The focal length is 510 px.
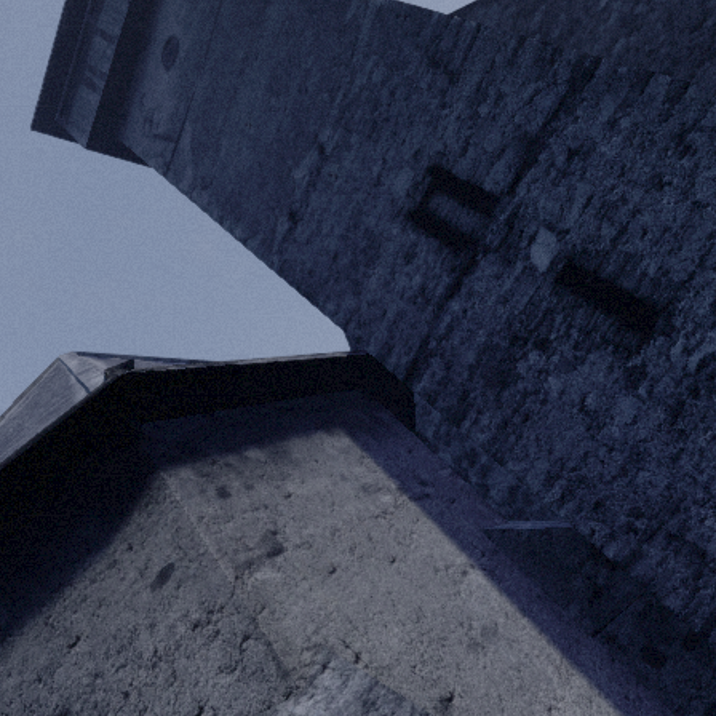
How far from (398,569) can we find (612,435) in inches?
78.2

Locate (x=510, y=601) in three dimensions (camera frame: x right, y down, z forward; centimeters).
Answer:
(129, 201, 443)

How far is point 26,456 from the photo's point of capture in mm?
3559

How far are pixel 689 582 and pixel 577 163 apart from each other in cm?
328

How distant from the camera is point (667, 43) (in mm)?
5508

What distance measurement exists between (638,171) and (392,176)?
7.76ft

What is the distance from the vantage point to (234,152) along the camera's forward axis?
6.80 meters

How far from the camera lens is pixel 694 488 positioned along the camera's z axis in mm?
3678

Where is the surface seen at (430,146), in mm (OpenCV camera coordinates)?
(728, -2117, 4870)

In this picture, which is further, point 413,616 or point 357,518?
point 357,518

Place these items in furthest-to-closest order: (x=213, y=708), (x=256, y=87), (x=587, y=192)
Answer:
(x=256, y=87), (x=587, y=192), (x=213, y=708)

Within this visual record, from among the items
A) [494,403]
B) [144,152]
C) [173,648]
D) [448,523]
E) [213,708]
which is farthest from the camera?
[144,152]

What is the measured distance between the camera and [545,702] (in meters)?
3.75

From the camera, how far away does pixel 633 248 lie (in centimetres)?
380

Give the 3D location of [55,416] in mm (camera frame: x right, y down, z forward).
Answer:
(-3000, 548, 5339)

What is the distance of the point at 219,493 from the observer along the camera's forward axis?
4.06 m

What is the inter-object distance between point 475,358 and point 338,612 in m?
2.35

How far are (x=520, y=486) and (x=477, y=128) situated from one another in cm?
483

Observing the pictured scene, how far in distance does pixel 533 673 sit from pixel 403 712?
1732 mm

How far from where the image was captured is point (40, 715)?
3.38m

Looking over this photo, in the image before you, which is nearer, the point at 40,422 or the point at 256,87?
the point at 40,422

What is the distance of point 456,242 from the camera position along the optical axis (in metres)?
4.76

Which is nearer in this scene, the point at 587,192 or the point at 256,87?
the point at 587,192
